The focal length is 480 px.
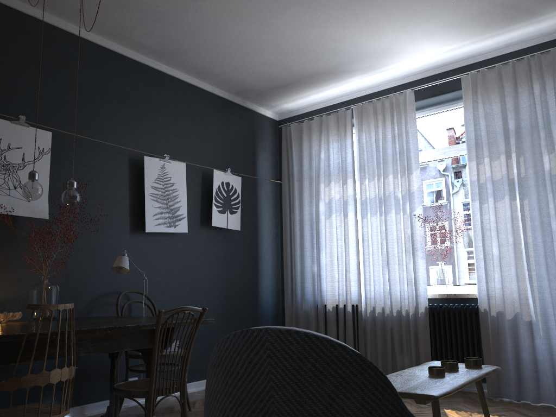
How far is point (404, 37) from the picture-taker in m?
4.09

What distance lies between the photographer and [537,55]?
3.94 meters

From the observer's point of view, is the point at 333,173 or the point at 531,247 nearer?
the point at 531,247

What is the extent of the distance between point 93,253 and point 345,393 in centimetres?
322

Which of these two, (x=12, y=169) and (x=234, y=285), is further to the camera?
(x=234, y=285)

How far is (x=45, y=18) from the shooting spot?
365 centimetres

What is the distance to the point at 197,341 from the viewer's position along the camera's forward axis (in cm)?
450

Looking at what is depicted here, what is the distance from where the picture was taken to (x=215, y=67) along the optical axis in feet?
15.0

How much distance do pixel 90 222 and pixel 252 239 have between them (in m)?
1.92

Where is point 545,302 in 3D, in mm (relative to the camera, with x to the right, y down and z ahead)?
(2070, 668, 3720)

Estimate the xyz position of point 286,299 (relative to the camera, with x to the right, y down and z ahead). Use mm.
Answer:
(98, 917, 5268)

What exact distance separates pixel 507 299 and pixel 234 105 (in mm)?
3316

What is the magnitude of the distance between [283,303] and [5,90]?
3.47 m

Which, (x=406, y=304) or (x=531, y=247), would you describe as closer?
(x=531, y=247)

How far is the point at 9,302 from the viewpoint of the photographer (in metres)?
3.25

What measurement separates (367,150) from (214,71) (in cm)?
169

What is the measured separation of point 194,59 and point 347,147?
5.83 ft

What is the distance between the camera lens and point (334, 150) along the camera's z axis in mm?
5117

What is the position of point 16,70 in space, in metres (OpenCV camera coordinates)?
(-1.88, -1.04, 3.45)

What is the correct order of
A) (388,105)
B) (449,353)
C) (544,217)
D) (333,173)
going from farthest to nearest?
(333,173) > (388,105) > (449,353) > (544,217)

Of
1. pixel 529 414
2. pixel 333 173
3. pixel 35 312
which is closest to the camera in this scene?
pixel 35 312

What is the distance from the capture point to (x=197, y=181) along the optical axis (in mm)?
4723

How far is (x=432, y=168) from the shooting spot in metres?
4.83
